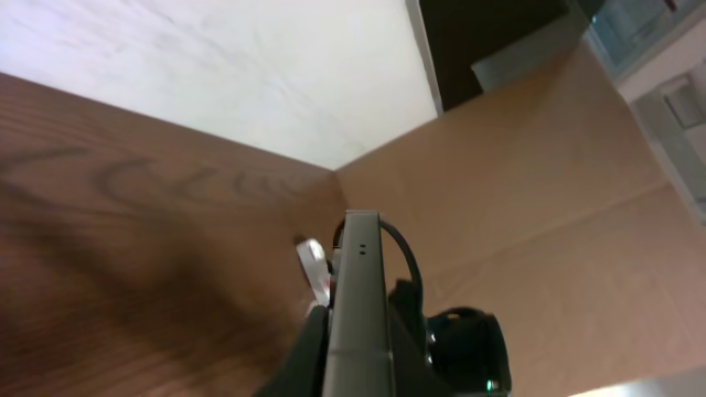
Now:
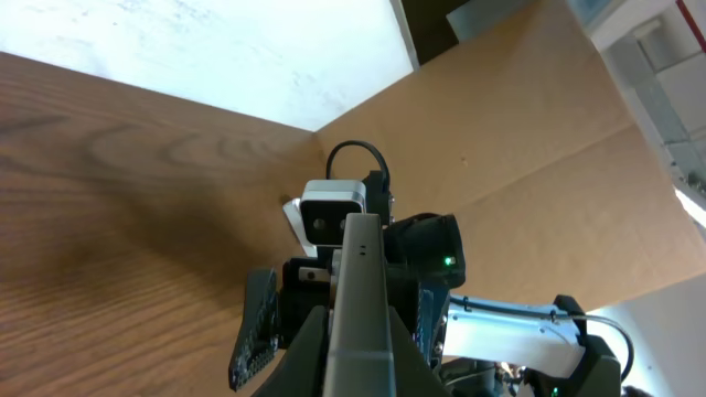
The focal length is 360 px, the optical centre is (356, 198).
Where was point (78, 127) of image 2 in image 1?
[98, 159]
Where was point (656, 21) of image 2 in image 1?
[684, 79]
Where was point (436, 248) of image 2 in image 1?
moved
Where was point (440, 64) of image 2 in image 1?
[464, 112]
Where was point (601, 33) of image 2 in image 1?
[629, 87]
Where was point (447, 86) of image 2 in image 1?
[471, 133]
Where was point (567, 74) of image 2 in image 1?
[596, 128]
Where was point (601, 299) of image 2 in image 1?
[634, 371]
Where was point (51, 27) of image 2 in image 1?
[85, 61]
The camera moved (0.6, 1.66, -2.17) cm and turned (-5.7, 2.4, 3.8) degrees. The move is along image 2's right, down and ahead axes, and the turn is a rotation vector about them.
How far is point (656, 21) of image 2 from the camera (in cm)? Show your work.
Same point in image 1: (684, 79)
Lens distortion: small
Without the rotation = (684, 79) rotated by (5.7, -2.4, -3.8) degrees = (660, 22)
Disparity in x = 660 - 656 = 4 px, too small to triangulate
Estimated depth ≈ 241.6 cm
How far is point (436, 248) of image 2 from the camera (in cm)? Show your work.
Same point in image 1: it moved, so can't triangulate
Estimated depth ≈ 32.6 cm
